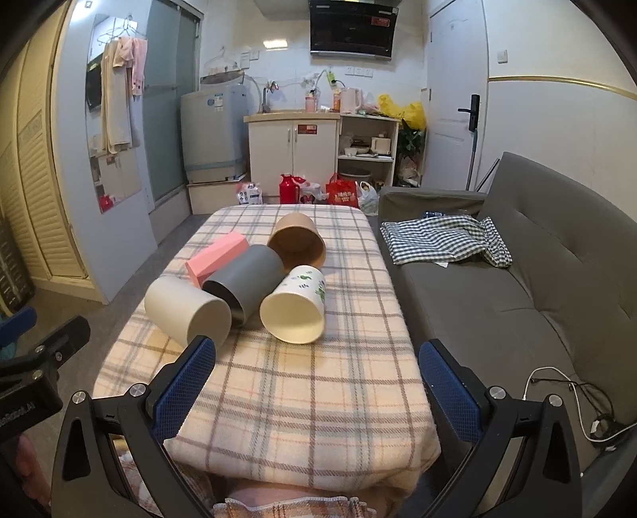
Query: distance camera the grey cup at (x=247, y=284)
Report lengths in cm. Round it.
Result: Around 28 centimetres.
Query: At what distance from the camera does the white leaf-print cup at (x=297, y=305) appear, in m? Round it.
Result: That's 0.25 metres.
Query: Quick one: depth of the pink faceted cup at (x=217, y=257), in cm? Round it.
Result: The pink faceted cup at (x=217, y=257) sits about 33 centimetres away.
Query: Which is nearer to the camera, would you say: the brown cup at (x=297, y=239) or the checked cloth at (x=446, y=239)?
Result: It looks like the brown cup is nearer.
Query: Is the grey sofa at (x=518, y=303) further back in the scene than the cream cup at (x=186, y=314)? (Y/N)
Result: Y
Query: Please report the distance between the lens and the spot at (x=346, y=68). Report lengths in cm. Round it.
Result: Around 166 centimetres.
